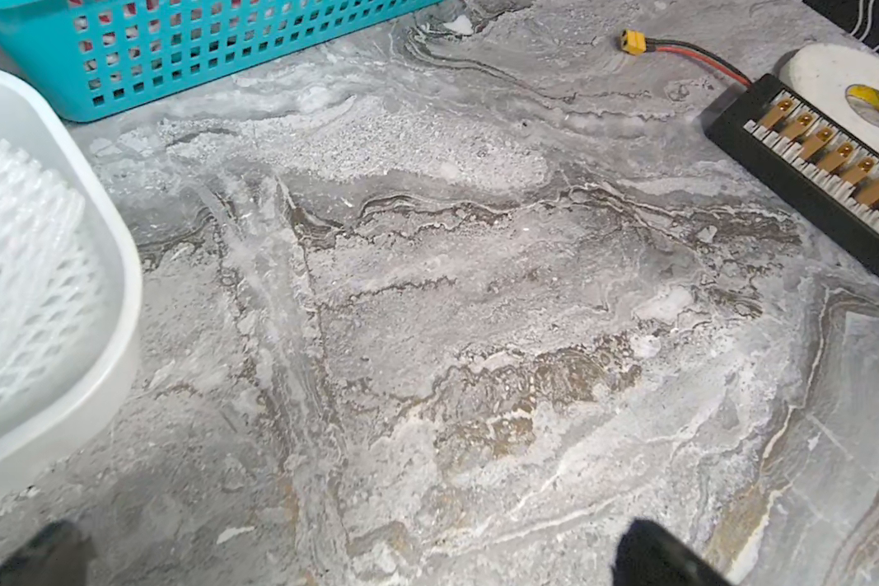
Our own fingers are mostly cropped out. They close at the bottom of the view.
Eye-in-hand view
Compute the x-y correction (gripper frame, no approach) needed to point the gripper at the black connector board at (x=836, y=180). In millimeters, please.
right 298 millimeters, down 34 millimeters
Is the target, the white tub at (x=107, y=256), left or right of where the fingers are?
left
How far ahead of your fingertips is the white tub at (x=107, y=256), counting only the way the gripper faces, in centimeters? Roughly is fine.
12 centimeters
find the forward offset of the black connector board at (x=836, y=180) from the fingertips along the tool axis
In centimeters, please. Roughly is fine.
26 centimeters
